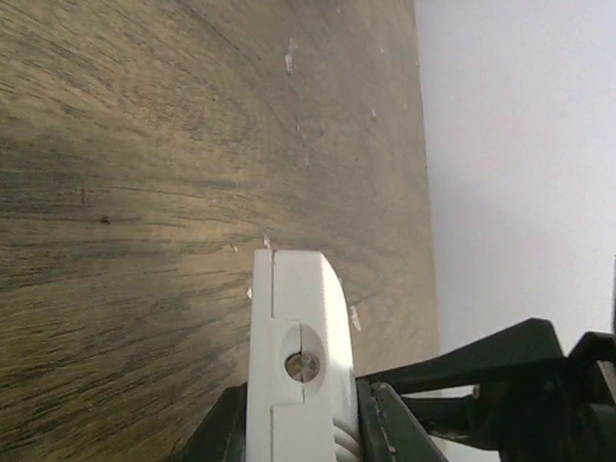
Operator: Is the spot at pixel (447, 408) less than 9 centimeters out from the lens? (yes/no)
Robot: No
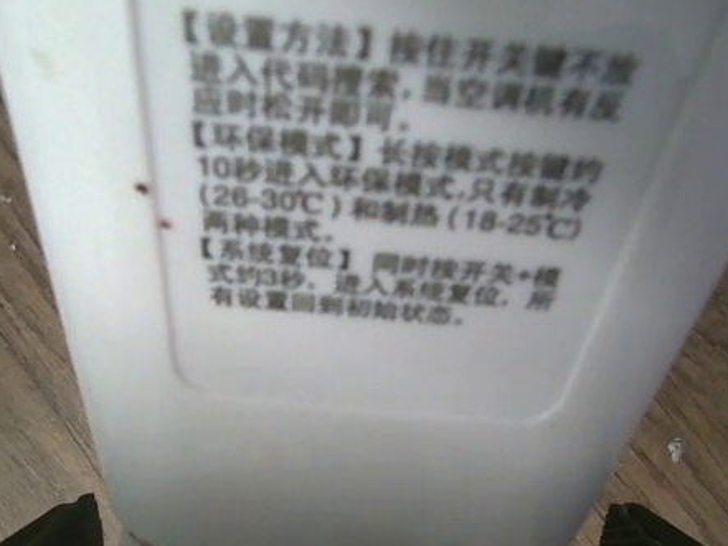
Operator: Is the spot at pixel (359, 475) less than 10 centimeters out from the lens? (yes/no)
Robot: Yes
